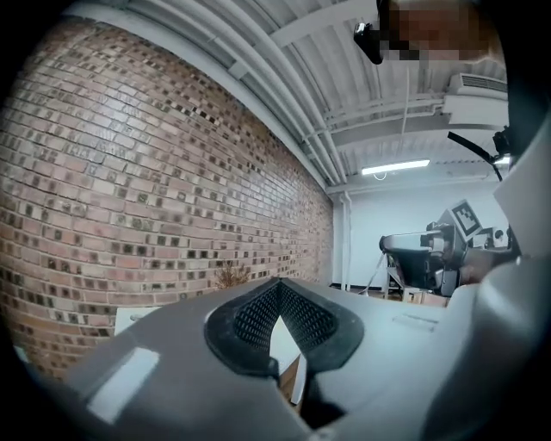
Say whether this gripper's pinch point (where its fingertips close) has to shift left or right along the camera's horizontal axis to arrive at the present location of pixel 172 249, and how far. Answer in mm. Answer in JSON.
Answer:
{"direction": "left", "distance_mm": 545}

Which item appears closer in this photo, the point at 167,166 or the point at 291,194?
the point at 167,166

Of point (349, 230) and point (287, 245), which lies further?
point (349, 230)

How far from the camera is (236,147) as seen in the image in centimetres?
92.1

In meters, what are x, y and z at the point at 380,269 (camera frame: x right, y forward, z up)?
(2.453, 2.484, -1.225)

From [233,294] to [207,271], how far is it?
0.777m

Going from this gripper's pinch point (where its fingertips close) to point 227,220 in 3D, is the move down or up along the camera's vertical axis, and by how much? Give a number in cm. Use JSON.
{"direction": "up", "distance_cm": 3.8}

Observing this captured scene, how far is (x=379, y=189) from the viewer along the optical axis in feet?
7.896

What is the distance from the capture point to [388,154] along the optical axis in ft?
6.810

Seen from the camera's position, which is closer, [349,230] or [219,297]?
[219,297]

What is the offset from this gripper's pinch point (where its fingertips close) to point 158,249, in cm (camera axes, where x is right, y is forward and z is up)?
(-58.5, 38.1, -10.1)

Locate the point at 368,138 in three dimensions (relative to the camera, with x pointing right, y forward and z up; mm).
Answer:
(1344, 1501, 1174)

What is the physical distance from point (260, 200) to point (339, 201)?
305.5 cm

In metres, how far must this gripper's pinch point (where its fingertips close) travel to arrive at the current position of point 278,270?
1.256

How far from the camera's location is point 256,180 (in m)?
1.097

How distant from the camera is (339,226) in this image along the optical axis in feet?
11.003

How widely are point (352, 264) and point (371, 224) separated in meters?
1.088

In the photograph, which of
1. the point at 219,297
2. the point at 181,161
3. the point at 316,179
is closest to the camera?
the point at 219,297

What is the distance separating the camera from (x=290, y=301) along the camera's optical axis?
0.290ft

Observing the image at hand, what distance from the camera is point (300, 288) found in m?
0.091

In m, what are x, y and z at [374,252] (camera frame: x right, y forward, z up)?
(2.284, 2.577, -0.826)

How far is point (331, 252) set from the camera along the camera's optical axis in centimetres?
308.5

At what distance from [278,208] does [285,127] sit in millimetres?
1183

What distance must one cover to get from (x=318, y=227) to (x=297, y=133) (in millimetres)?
1770

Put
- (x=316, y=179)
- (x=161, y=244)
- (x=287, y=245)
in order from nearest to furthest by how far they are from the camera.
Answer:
(x=161, y=244)
(x=287, y=245)
(x=316, y=179)

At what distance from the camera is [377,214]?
2.697 metres

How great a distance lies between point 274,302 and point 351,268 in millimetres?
3450
